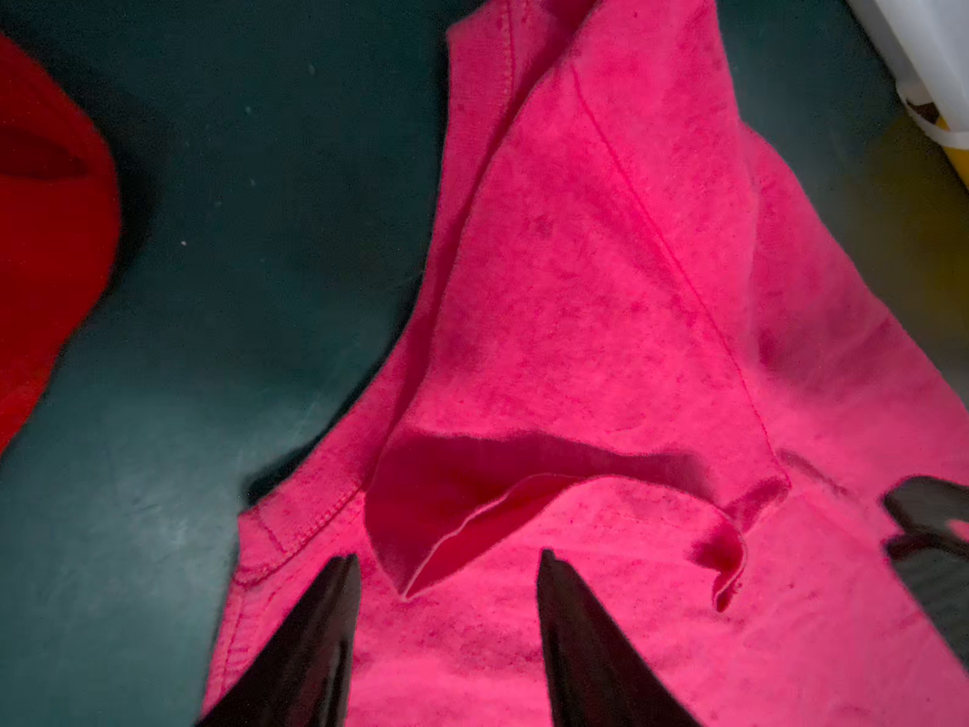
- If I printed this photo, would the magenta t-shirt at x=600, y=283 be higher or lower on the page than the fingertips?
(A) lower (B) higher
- B
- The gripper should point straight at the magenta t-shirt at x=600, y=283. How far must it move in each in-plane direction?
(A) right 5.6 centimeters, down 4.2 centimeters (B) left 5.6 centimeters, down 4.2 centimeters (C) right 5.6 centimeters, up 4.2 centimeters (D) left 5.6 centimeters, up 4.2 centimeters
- C
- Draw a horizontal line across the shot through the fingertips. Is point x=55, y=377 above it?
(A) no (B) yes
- B
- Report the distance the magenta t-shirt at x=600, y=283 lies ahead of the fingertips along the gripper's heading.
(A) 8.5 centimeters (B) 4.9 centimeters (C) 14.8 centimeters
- A
